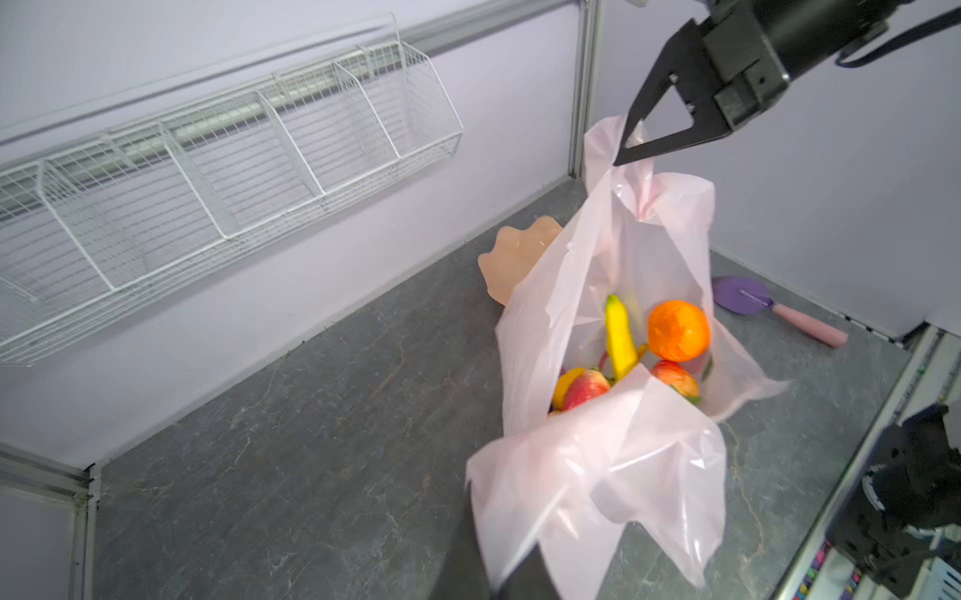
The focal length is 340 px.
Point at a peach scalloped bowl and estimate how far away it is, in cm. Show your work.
Pixel: (505, 265)
Endpoints: (487, 286), (539, 218)
Size in pixels = sqrt((539 - 487)**2 + (286 - 218)**2) = 86 px
True size ~ 17.8 cm
Depth = focal length * true size / size in pixels = 340 * 17.8 / 86 = 70.4 cm
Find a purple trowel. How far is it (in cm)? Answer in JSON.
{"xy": [742, 294], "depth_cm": 60.4}
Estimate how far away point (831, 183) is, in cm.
54.2
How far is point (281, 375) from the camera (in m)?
0.627
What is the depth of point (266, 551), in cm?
45.2
